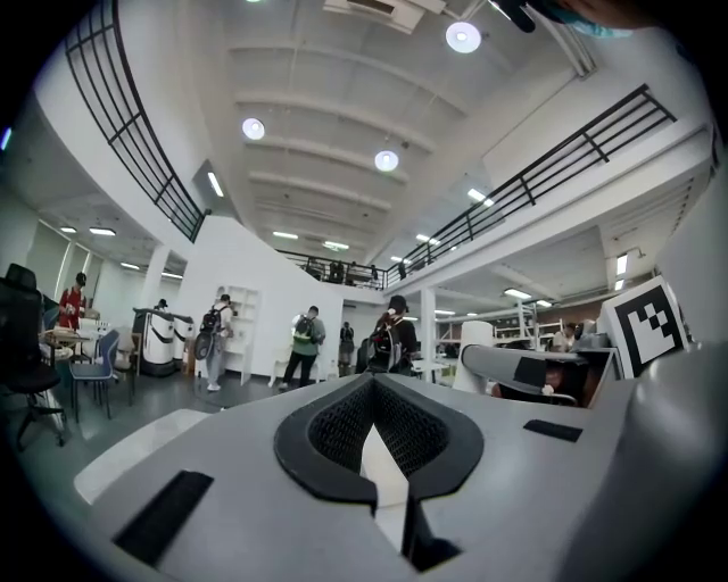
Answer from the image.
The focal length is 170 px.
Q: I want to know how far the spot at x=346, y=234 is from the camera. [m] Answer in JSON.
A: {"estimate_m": 7.86}
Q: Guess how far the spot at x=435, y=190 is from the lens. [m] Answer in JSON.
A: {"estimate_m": 3.98}
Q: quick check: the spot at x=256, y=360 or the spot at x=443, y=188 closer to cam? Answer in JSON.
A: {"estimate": "spot at x=256, y=360"}
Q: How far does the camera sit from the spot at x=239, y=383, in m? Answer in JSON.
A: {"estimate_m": 2.41}
